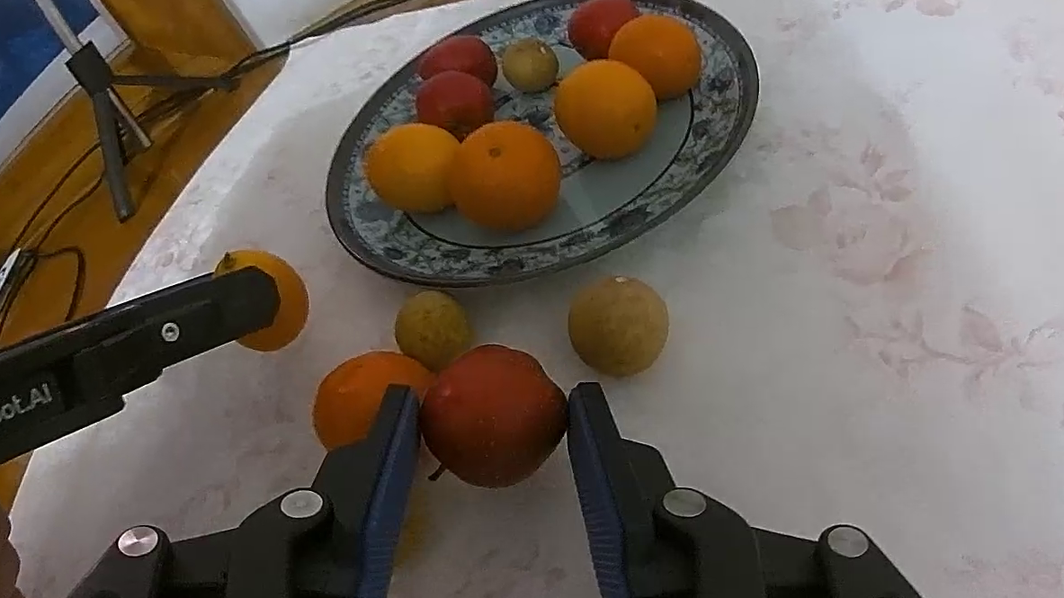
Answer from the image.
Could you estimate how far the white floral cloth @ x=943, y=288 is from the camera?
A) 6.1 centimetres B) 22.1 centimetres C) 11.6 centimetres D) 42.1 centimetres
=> C) 11.6 centimetres
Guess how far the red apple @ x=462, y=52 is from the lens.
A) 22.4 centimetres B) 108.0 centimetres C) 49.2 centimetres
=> A) 22.4 centimetres
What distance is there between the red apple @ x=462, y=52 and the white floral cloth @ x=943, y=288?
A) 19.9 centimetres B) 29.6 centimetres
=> A) 19.9 centimetres
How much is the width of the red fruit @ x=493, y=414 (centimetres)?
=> 2.9 centimetres
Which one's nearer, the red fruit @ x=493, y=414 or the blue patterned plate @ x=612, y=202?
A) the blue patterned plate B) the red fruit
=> B) the red fruit
